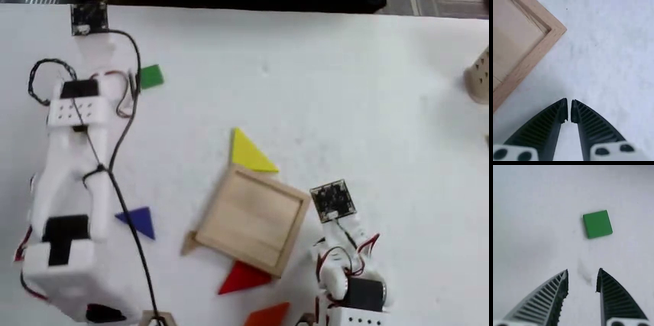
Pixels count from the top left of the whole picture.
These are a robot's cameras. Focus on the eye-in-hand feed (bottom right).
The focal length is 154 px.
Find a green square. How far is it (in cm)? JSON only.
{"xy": [597, 224], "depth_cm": 21.9}
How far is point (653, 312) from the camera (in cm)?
19.7
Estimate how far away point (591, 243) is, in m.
0.216
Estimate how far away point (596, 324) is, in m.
0.193
